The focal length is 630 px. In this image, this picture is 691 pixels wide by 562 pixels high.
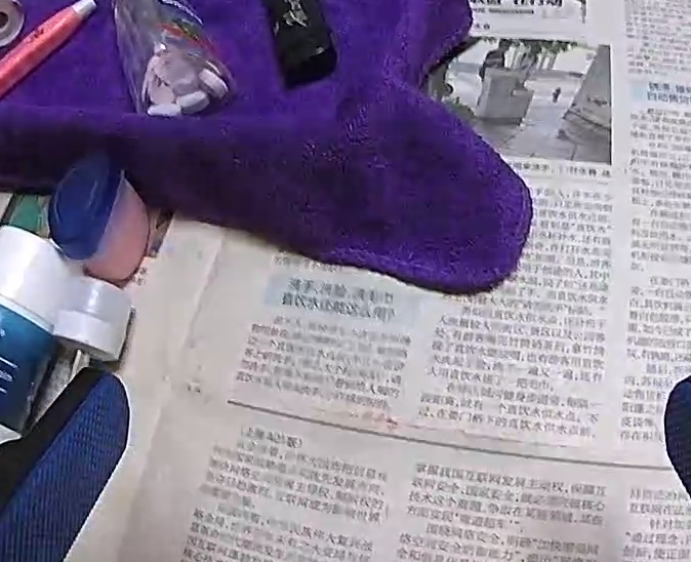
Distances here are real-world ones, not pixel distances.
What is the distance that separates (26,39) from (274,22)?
0.142 meters

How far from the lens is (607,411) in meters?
0.159

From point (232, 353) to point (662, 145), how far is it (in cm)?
15.7

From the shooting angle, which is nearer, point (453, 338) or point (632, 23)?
point (453, 338)

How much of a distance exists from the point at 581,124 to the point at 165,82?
0.154 metres

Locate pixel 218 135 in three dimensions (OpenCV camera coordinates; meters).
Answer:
(-0.039, -0.043, 0.184)

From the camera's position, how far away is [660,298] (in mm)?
170

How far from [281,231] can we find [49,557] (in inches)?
5.26

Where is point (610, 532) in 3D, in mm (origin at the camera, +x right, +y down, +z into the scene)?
(66, 67, 144)

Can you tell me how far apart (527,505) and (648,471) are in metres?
0.033

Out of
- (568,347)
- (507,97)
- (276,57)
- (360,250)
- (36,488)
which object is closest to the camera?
(36,488)

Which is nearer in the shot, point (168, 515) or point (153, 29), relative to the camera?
point (168, 515)

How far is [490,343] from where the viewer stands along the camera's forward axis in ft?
0.578

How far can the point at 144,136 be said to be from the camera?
19.4 cm

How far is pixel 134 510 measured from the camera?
0.571 ft

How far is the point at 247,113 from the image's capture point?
0.757 ft

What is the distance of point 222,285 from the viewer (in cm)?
20.3

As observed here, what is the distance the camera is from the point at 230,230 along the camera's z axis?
8.39 inches

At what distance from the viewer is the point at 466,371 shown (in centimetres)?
17.4

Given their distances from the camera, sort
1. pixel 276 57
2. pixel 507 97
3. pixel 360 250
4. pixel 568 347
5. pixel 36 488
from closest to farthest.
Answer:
pixel 36 488, pixel 568 347, pixel 360 250, pixel 507 97, pixel 276 57

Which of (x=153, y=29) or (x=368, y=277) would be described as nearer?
(x=368, y=277)

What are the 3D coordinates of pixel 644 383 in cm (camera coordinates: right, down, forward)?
(8.1, 3.0, 16.0)
